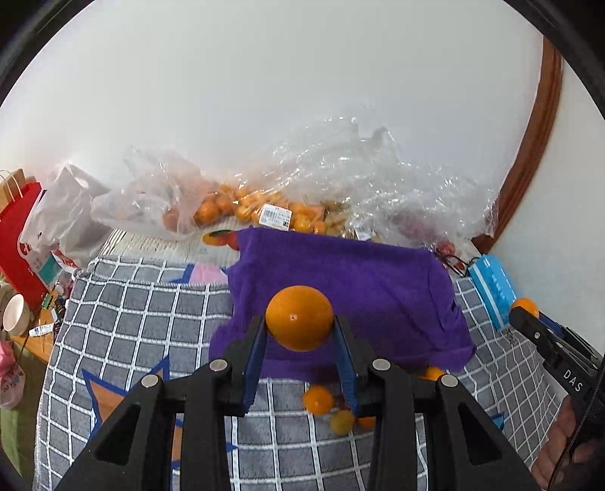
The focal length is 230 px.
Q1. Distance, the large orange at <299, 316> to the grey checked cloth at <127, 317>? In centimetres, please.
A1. Around 26.8 centimetres, point to point.

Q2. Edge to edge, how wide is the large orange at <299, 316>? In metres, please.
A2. About 0.033 metres.

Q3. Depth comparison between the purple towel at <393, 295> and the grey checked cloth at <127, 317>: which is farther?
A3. The farther one is the purple towel.

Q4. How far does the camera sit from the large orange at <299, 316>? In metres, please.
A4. Looks like 0.106 metres.

